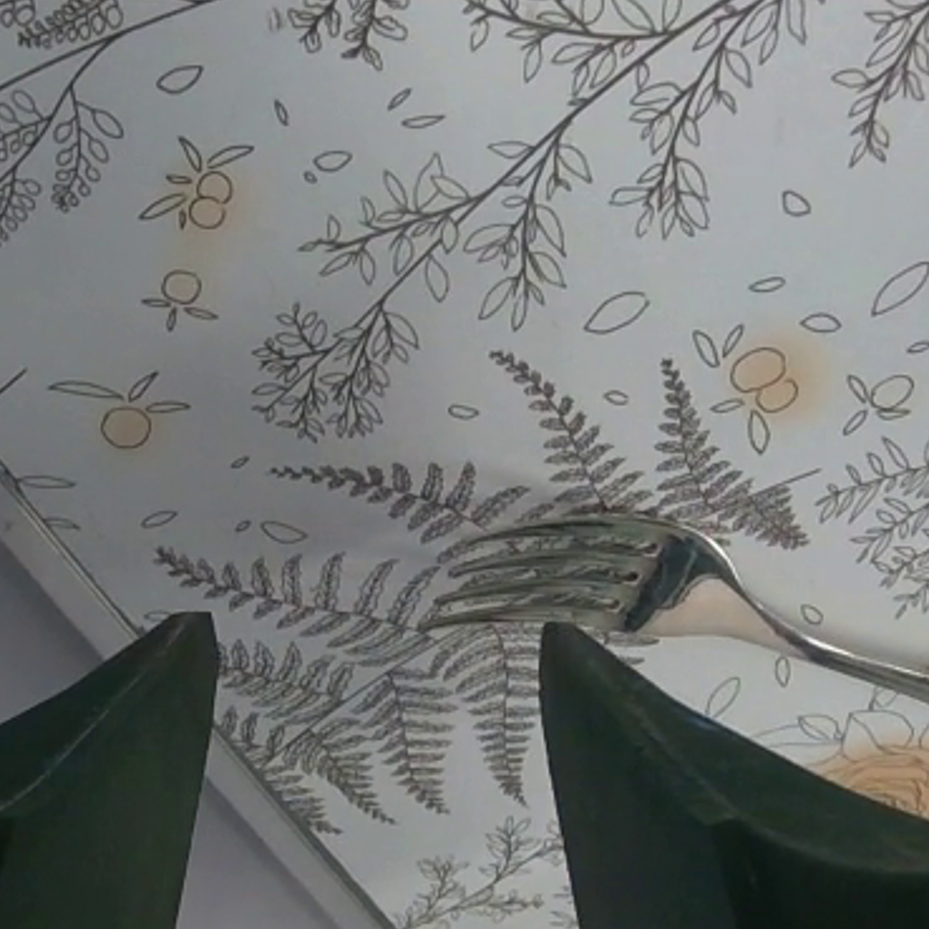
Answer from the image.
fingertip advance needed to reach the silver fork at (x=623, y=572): 1.1 in
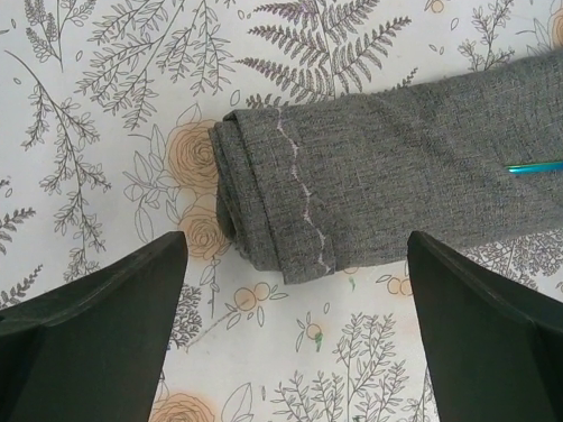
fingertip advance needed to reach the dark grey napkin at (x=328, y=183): 2.3 in
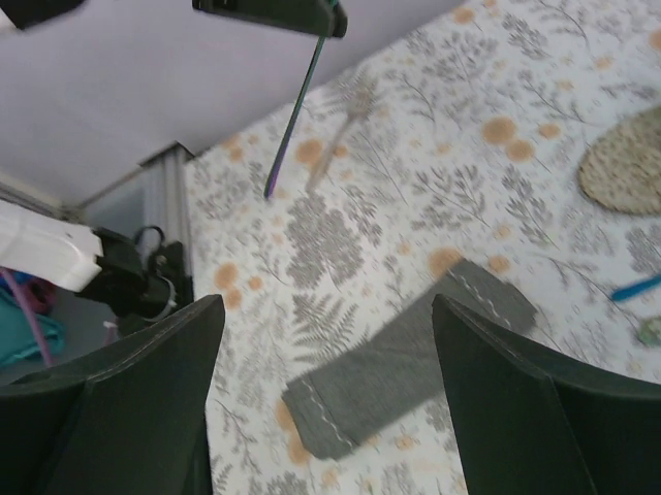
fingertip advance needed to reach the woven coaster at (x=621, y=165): 9.8 in
